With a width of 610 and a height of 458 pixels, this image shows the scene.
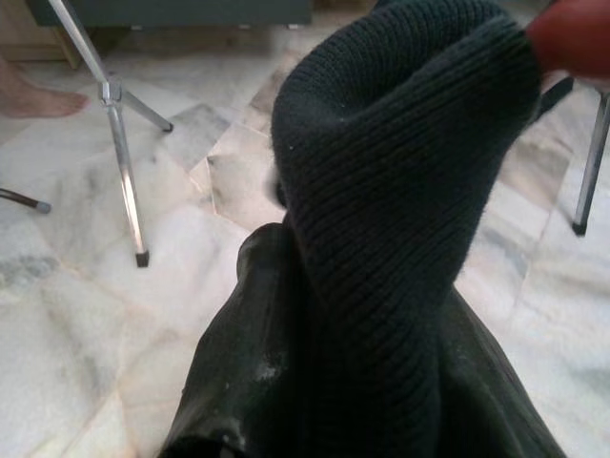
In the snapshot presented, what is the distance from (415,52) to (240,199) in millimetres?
938

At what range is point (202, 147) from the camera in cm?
108.6

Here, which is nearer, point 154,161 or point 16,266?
point 16,266

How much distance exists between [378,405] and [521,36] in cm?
6.1

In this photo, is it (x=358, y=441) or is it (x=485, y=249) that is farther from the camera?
(x=485, y=249)

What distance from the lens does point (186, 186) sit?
100.2 cm

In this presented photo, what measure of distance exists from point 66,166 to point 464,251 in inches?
46.60

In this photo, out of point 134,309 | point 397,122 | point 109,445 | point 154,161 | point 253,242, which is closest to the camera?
point 397,122

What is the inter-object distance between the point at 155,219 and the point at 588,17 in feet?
3.18

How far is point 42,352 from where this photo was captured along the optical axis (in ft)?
2.49

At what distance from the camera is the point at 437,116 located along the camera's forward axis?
0.06 meters

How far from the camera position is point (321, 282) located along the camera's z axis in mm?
58

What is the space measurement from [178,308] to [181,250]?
14.3 centimetres

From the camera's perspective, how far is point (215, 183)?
1.01 meters

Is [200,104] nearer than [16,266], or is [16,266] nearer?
[16,266]

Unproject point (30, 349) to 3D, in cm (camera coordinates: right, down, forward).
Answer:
(-55.1, 23.5, 76.2)

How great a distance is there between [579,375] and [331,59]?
95.5 centimetres

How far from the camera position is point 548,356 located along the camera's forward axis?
2.619 ft

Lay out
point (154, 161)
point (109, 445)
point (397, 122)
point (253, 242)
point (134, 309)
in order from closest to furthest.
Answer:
point (397, 122), point (253, 242), point (109, 445), point (134, 309), point (154, 161)

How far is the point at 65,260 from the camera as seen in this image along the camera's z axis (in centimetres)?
87.0

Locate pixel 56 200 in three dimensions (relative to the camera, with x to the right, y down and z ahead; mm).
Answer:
(-626, -77, 958)

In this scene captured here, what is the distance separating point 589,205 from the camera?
0.94 metres

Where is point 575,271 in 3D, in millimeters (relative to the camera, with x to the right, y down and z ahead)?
(636, 94, 911)
